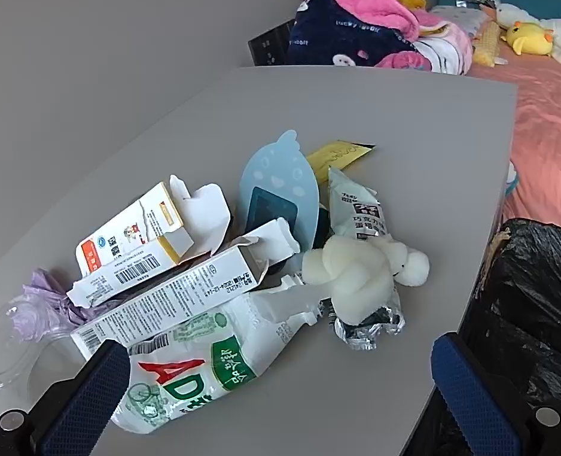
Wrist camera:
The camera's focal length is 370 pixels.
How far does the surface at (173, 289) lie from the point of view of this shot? roughly 8.4 in
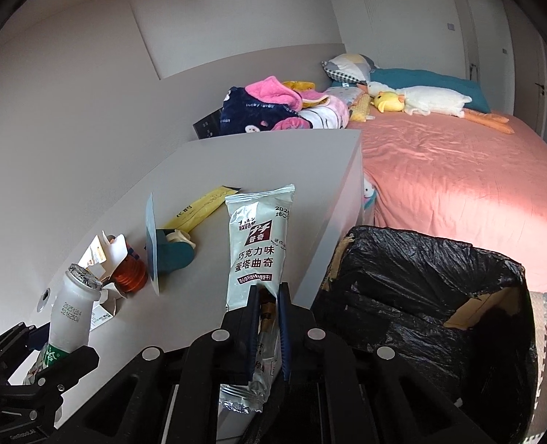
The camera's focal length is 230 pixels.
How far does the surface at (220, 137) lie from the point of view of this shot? roughly 21.5 in
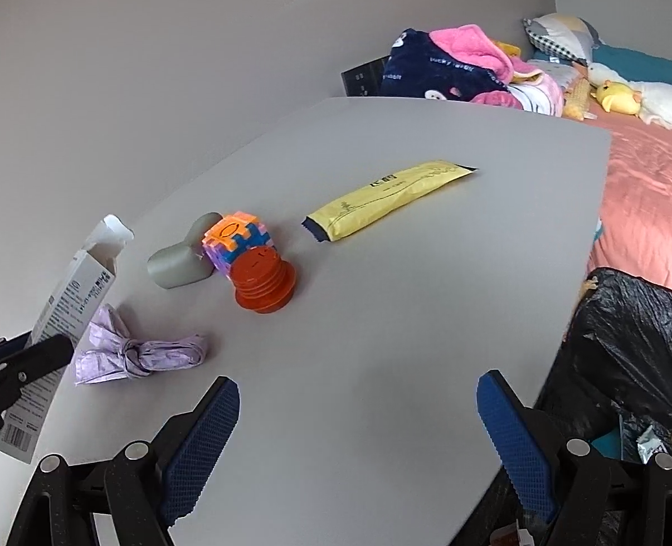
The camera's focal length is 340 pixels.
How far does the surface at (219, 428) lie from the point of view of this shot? roughly 3.7 in
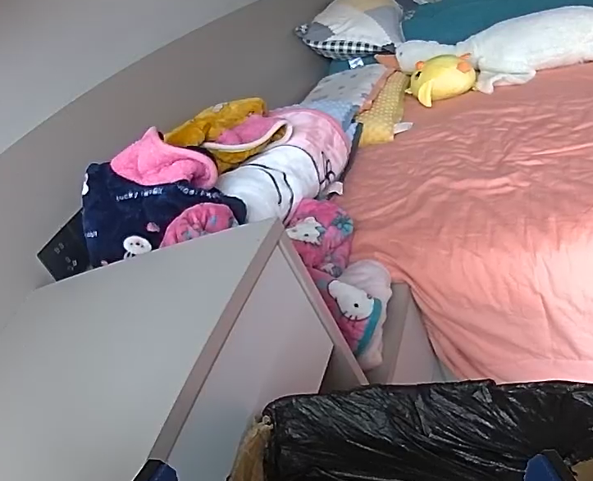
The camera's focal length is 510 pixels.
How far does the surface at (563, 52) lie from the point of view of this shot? roughly 51.5 in
